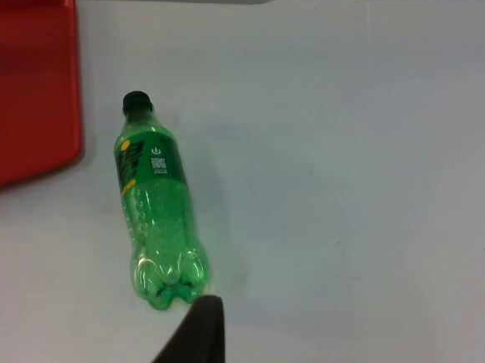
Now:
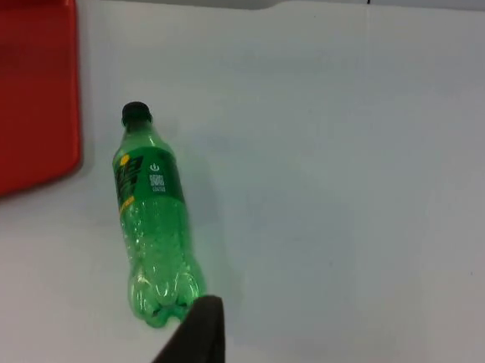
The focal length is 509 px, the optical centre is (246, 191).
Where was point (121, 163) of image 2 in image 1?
[122, 148]
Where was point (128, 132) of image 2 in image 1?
[129, 120]
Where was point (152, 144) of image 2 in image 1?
[153, 129]
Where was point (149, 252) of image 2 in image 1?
[152, 232]
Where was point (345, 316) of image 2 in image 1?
[353, 295]
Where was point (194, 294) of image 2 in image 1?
[199, 274]
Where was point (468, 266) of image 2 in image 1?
[478, 243]
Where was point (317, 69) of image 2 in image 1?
[318, 58]
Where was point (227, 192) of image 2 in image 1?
[230, 178]
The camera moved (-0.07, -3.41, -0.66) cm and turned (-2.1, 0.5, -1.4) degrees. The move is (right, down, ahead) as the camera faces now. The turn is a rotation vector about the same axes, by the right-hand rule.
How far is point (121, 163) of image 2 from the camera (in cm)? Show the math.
Match in image 1: (122, 148)
Lens distortion: small
Corrected for the turn = (122, 148) rotated by (2.1, -0.5, 1.4) degrees = (118, 126)
Parallax in y = 126 - 163 = -37 px
Pixels from centre = 126 - 191 = -65 px
Depth = (focal length * move down - pixels from centre * move ahead) / parallax = (509 * (-3.41) - (-65) * (-0.66)) / (-37) = (-1735.69 - 42.9) / (-37) = -1778.59 / (-37) = 48.1 cm
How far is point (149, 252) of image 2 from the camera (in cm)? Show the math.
Match in image 1: (152, 232)
Lens distortion: small
Corrected for the turn = (152, 232) rotated by (2.1, -0.5, 1.4) degrees = (147, 211)
Parallax in y = 211 - 252 = -41 px
Pixels from centre = 211 - 191 = 20 px
Depth = (focal length * move down - pixels from centre * move ahead) / parallax = (509 * (-3.41) - 20 * (-0.66)) / (-41) = (-1735.69 - (-13.2)) / (-41) = -1722.49 / (-41) = 42.0 cm
